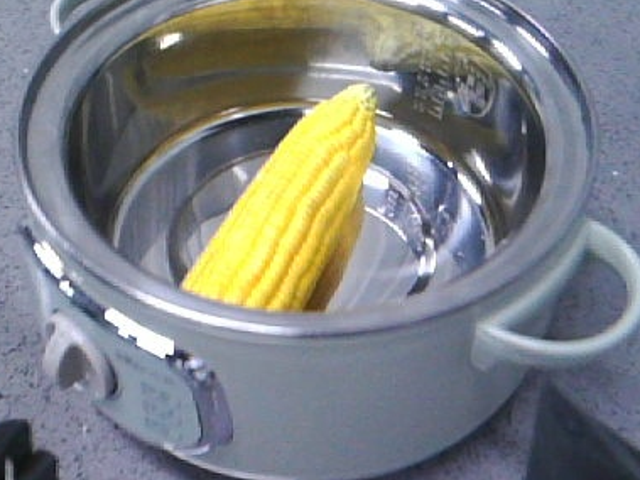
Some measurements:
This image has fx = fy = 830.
How much distance separates the camera from the spot at pixel (159,382) in centimetres? -> about 29.9 centimeters
Of the spot at pixel (497,24) and the spot at pixel (284,98), which lies nearer to the camera? -> the spot at pixel (497,24)
depth from camera for the spot at pixel (514,355)
[centimetres] -> about 29.5 centimeters
Looking at this photo, what's the depth of the spot at pixel (498,9) in centimetres? -> about 39.0 centimeters
what is distance of the spot at pixel (276,210) to the camera
[centimetres] -> about 36.7 centimeters
